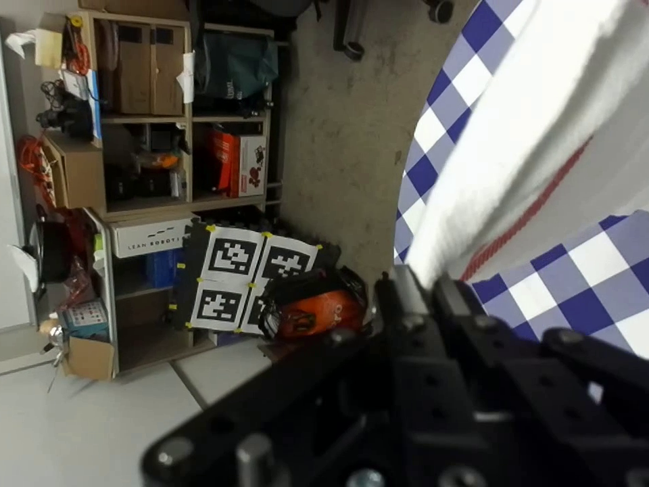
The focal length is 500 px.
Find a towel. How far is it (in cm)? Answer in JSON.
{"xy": [588, 42], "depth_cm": 11.9}
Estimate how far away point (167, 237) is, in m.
1.979
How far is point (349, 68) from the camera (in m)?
1.880
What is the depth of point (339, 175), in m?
2.028
